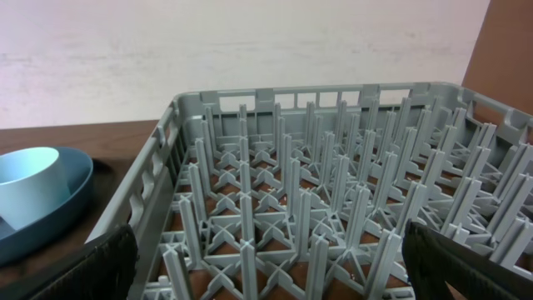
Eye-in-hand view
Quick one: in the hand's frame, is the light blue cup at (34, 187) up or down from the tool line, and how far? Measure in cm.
The gripper's vertical error to the light blue cup at (34, 187), expressed in its own frame, is 7.9 centimeters down.

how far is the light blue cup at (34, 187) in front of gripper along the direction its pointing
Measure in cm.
The forward distance from the fingertips along the gripper's axis to the light blue cup at (34, 187) is 16.1 centimeters.

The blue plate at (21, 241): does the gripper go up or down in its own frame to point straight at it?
To aim directly at the blue plate at (21, 241), the end effector must shift, in its own frame, down.

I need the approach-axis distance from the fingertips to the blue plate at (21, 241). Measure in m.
The forward distance from the fingertips along the gripper's axis to the blue plate at (21, 241) is 0.134 meters.

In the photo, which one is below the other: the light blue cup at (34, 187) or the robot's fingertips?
The robot's fingertips appear below the light blue cup at (34, 187) in the photo.

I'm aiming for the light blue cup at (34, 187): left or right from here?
Horizontally, the light blue cup at (34, 187) is offset from the gripper to the left.

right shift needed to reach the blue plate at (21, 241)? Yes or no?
No.

